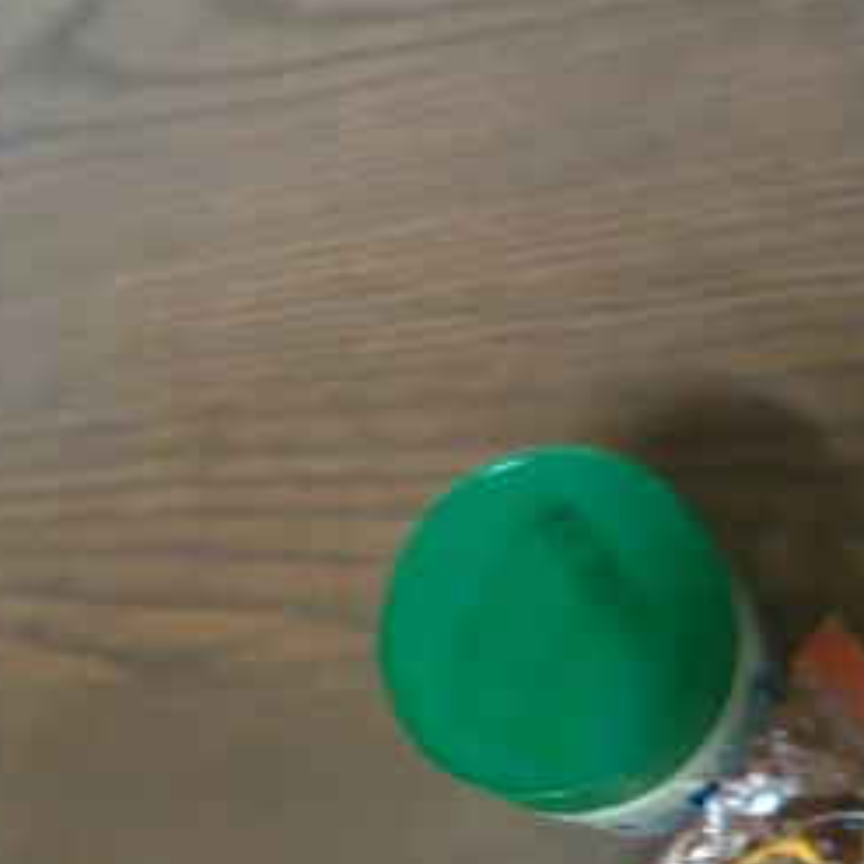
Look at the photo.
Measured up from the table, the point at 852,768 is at 0.037 m.
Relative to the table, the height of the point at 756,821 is 0.034 m.
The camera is 0.273 m above the table.
